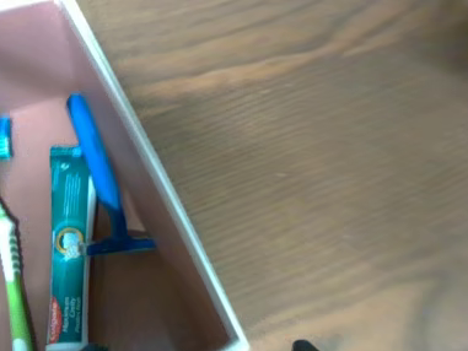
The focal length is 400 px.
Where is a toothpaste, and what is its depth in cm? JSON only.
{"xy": [73, 196], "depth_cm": 23.0}
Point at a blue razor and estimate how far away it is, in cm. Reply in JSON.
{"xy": [117, 244], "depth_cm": 23.5}
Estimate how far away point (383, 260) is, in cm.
26.1
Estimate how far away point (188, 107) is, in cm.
27.9
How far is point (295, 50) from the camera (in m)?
0.31
